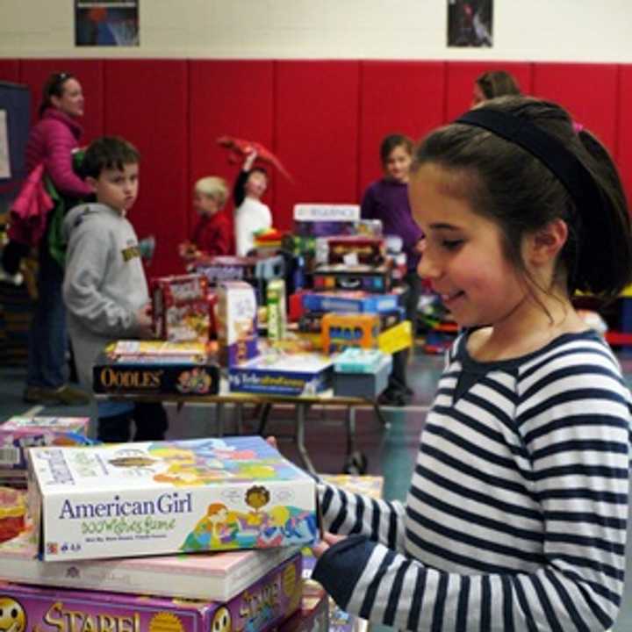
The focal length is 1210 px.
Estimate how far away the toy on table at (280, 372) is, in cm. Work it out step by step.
Edges: (228, 374), (331, 374)
Real size ~ 32.6 cm
Size in pixels = 331 - 228 = 103 px
Distance from the camera = focal length * real size / size in pixels = 1210 * 32.6 / 103 = 383.0 cm
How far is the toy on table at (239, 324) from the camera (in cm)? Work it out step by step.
Edges: (235, 281), (238, 364)
Real size ~ 26.4 cm
Size in pixels = sqrt((238 - 235)**2 + (364 - 281)**2) = 83 px
Distance from the camera = focal length * real size / size in pixels = 1210 * 26.4 / 83 = 384.9 cm
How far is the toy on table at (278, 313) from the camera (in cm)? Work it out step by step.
Edges: (275, 279), (277, 340)
Real size ~ 21.6 cm
Size in pixels = sqrt((277 - 275)**2 + (340 - 279)**2) = 61 px
Distance from the camera = focal length * real size / size in pixels = 1210 * 21.6 / 61 = 428.5 cm
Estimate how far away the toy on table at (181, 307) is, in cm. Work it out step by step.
Edges: (181, 274), (181, 341)
Real size ~ 21.9 cm
Size in pixels = 341 - 274 = 67 px
Distance from the camera = focal length * real size / size in pixels = 1210 * 21.9 / 67 = 395.5 cm
